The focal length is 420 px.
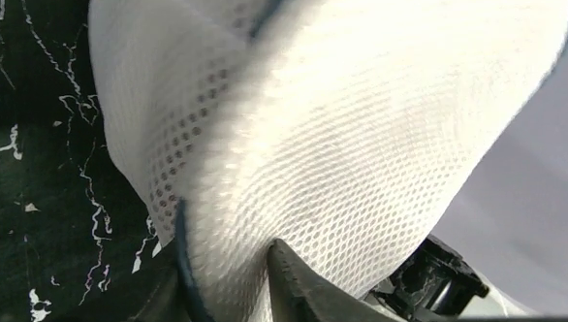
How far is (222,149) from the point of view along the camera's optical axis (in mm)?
101

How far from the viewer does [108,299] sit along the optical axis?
0.268 ft

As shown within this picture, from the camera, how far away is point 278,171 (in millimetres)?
121

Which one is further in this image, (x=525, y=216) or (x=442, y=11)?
(x=525, y=216)

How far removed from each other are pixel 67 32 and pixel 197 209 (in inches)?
4.18

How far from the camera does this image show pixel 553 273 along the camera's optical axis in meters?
0.667

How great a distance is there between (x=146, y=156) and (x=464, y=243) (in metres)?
0.725

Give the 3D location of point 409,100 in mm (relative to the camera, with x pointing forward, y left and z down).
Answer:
(153, -43, -21)

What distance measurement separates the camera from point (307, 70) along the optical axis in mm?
105

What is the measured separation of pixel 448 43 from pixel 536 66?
0.061m

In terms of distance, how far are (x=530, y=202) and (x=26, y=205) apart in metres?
0.676

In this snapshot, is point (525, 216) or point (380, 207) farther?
point (525, 216)

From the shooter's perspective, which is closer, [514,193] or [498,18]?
[498,18]

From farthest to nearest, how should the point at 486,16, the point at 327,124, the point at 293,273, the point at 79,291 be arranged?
the point at 79,291 > the point at 486,16 > the point at 327,124 > the point at 293,273

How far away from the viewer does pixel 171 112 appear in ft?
0.372

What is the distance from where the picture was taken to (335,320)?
0.241 ft

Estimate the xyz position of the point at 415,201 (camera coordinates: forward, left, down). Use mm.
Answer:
(184, -55, 17)

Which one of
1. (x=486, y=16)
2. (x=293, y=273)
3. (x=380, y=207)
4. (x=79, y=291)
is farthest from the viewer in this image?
(x=79, y=291)

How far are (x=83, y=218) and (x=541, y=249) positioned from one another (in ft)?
2.230

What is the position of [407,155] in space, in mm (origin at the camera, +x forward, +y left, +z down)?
(169, -47, -2)

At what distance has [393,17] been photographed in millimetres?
122

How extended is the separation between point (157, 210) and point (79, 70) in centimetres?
8.7

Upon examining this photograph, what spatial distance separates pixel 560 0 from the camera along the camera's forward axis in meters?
0.165
